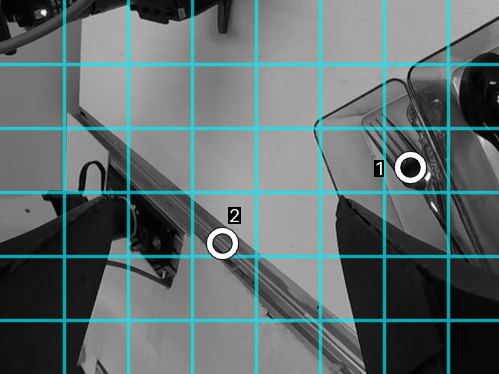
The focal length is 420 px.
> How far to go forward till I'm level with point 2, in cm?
16.3 centimeters
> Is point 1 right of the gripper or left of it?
right
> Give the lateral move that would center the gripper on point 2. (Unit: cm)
left: 2.0 centimeters
